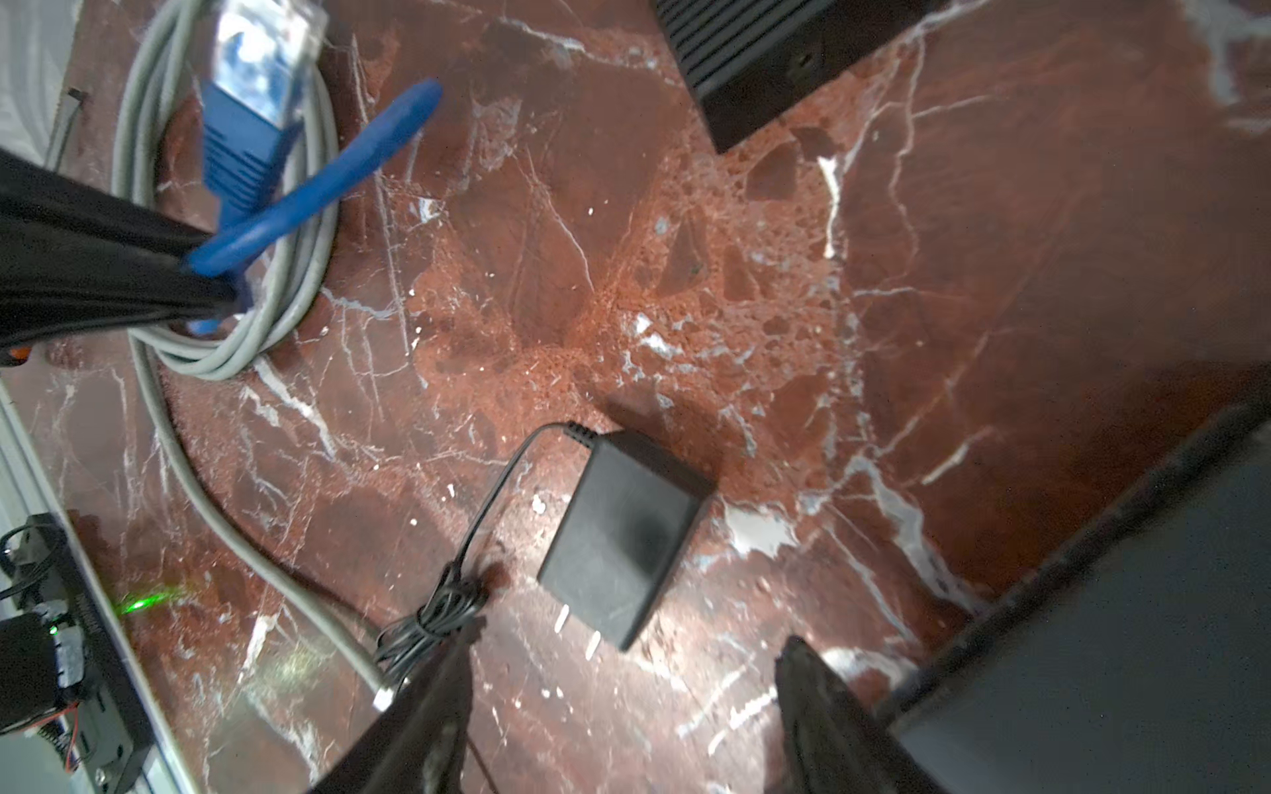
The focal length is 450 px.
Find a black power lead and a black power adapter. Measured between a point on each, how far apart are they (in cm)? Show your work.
Black power lead: pixel (408, 640), depth ~ 17.5 cm
Black power adapter: pixel (642, 497), depth ~ 12.4 cm
Gap in the image plane ~ 10.9 cm
Depth gap = 17.5 - 12.4 = 5.1 cm
Straight-line distance = sqrt(gap in the image plane**2 + depth gap**2) = sqrt(10.9**2 + 5.1**2) = 12.0 cm
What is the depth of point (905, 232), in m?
0.120
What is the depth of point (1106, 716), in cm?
8.7
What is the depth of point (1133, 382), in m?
0.102
